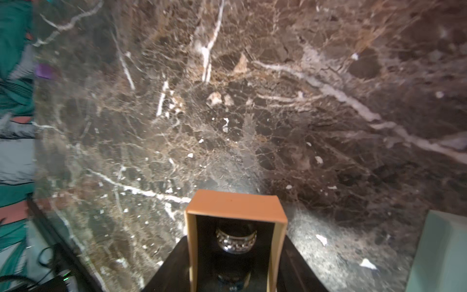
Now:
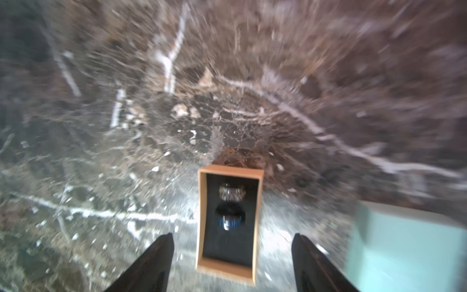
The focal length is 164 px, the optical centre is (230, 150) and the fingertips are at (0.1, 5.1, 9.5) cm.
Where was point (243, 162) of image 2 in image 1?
[276, 152]
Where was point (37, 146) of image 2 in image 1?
[104, 132]
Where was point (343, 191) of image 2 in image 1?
[405, 195]
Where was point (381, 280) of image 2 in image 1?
out of view
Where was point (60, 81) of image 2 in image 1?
[122, 78]
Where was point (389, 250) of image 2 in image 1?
out of view
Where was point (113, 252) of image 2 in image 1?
[153, 229]
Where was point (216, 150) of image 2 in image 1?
[248, 138]
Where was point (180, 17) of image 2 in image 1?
[219, 6]
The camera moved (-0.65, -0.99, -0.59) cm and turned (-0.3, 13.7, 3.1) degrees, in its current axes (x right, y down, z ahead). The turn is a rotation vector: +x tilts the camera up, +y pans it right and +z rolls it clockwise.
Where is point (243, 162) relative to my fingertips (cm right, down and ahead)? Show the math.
Match in image 1: (276, 152)
Lens distortion: small
Without the rotation = (276, 152) rotated by (0.3, -13.7, -3.1) degrees = (236, 150)
Parallax in y = 150 − 162 = -12 px
Pixels from centre = 150 − 150 = 0 px
Depth = (focal length × move down − pixels from centre × move ahead) ÷ parallax = (164 × (-0.99) − 0 × (-0.59)) ÷ (-12) = (-162.36 − 0) ÷ (-12) = -162.36 ÷ (-12) = 13.5 cm
Right of the camera = (x − centre x) × depth ÷ focal length = (243 − 230) × 13.5 ÷ 164 = 1.1 cm
Down from the camera = (y − centre y) × depth ÷ focal length = (162 − 150) × 13.5 ÷ 164 = 1.0 cm
Offset = (right, down, depth) − fingertips = (1.1, 1.0, 13.5) − (0.1, 5.1, 9.5) = (1.0, -4.1, 4.0) cm
Is that point where the fingertips would close? no
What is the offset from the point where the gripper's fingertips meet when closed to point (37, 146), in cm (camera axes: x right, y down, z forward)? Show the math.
Match in image 1: (104, 132)
Lens distortion: small
Without the rotation = (104, 132) rotated by (0.3, -13.7, -3.1) degrees = (25, 136)
Parallax in x = 25 − 37 = -12 px
Pixels from centre = 25 − 230 = -205 px
Depth = (focal length × move right − pixels from centre × move ahead) ÷ parallax = (164 × (-0.65) − (-205) × (-0.59)) ÷ (-12) = (-106.6 − 120.95) ÷ (-12) = -227.55 ÷ (-12) = 19.0 cm
Right of the camera ≈ -22.6 cm
Down from the camera ≈ -0.5 cm
Offset = (right, down, depth) − fingertips = (-22.6, -0.5, 19.0) − (0.1, 5.1, 9.5) = (-22.7, -5.6, 9.5) cm
Is that point where the fingertips would close? no
